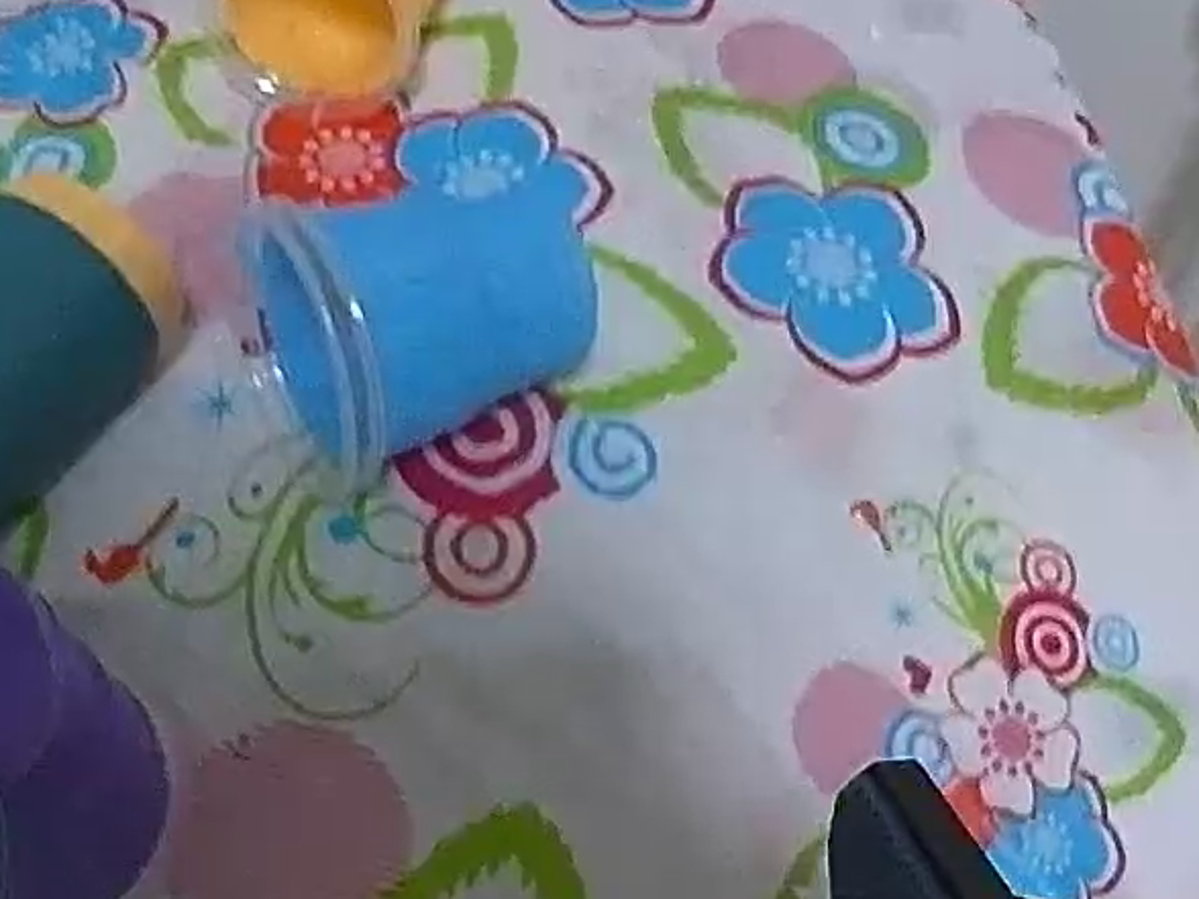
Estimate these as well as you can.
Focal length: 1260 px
**Which horizontal direction should the blue cup be moved so that it is in the centre of the image, not off to one side?**
right

**Is the blue cup too broad to fit between fingers with a 1.7 inches opening? Reply YES or NO.**
YES

